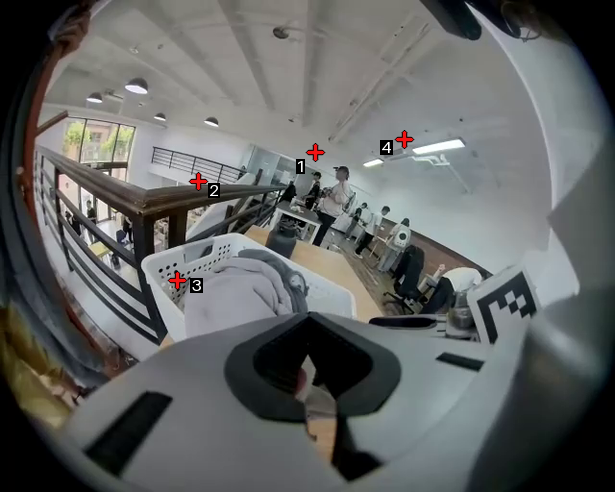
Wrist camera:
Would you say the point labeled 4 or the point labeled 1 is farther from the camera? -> the point labeled 1
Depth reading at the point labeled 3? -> 0.24 metres
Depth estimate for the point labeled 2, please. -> 4.97 metres
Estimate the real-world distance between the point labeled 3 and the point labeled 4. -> 4.68 metres
